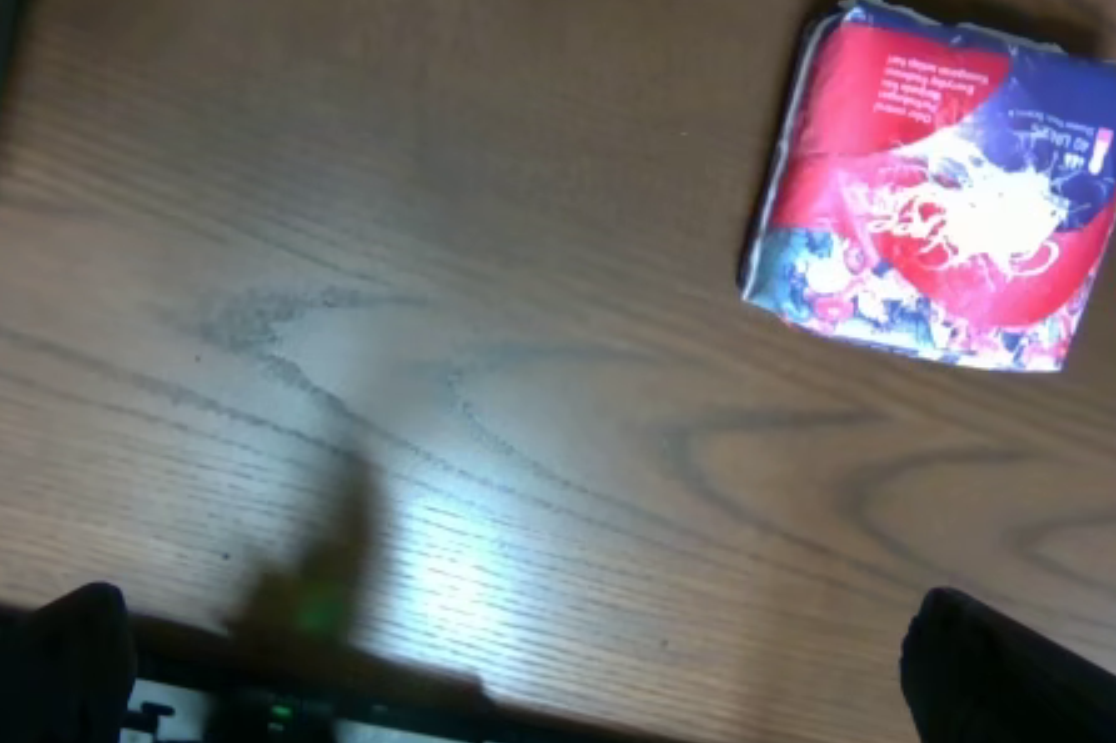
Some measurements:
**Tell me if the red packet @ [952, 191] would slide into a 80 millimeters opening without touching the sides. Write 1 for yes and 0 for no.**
0

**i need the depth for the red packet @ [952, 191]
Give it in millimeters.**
305

